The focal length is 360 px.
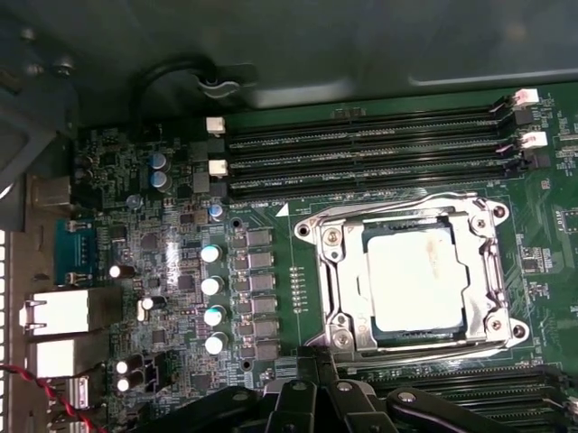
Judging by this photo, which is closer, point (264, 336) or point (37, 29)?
point (37, 29)

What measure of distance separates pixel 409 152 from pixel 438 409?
117mm

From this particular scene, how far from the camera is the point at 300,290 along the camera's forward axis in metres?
0.168

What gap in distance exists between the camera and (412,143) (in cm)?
17.4

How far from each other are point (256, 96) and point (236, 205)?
54mm

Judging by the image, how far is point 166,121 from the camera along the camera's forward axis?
0.596 ft

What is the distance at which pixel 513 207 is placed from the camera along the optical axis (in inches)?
6.72

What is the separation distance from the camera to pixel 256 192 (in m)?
0.174

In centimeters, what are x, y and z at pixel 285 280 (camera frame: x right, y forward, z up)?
(-0.2, 16.9, -2.8)

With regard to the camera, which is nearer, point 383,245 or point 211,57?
point 211,57

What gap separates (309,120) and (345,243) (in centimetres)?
6.4

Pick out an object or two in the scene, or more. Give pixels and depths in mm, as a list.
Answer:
- cpu cover (348,275): 162 mm

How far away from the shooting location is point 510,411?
0.155 m

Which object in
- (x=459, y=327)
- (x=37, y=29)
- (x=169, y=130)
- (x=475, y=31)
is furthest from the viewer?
(x=169, y=130)

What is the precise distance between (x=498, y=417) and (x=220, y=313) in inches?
5.15

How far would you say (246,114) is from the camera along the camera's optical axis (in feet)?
0.590

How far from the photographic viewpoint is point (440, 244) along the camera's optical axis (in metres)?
0.161

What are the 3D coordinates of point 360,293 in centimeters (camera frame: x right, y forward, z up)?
(3.2, 16.1, -3.3)
